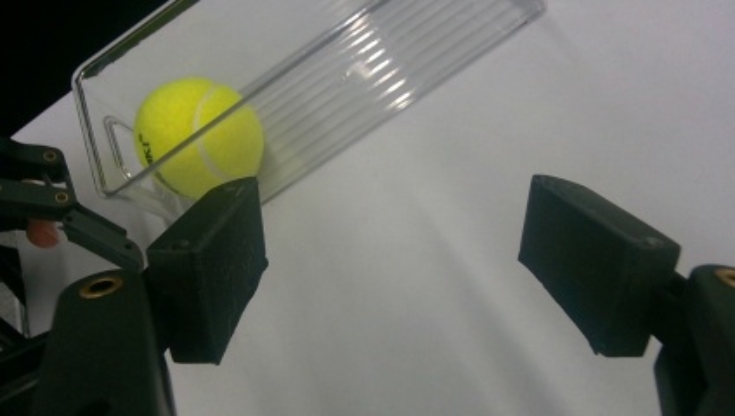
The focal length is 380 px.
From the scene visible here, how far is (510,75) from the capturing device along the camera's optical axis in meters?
0.22

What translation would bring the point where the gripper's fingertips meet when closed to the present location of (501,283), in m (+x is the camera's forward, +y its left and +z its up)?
(0.065, -0.055, -0.029)

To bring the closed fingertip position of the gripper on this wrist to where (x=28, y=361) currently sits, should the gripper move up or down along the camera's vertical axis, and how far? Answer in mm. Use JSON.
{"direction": "down", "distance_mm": 19}

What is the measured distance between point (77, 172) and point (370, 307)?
0.26m

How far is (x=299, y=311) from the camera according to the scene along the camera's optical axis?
0.662ft

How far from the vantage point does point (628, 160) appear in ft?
0.59

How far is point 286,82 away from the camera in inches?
10.33

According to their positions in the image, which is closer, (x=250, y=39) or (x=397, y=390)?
(x=397, y=390)

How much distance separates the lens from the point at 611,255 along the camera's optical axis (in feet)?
0.24

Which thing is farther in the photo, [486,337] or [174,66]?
[174,66]

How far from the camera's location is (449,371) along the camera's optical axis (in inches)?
6.68

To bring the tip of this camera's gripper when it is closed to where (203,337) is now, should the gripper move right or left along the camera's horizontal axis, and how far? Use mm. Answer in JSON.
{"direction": "left", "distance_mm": 40}

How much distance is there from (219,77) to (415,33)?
0.495ft

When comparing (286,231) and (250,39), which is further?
(250,39)

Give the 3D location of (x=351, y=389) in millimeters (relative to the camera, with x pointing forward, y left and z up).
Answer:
(179, 8, -87)

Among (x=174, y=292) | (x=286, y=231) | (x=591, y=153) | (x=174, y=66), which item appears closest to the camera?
(x=174, y=292)

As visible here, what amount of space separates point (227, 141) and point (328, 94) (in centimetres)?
8.3

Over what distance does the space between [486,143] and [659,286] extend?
5.68 inches

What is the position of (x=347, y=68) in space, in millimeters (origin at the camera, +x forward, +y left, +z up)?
(250, 13, 93)

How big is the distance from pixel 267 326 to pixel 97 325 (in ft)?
0.49

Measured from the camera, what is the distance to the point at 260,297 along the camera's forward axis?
21.1cm

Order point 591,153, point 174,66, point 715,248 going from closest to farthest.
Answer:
point 715,248
point 591,153
point 174,66

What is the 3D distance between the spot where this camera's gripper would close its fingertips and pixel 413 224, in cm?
9.0

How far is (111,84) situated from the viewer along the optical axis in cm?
23.4

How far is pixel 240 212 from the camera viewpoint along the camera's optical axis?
87mm

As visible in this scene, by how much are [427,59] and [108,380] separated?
0.23 m

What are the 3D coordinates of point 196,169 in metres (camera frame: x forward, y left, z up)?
(0.189, 0.085, 0.019)
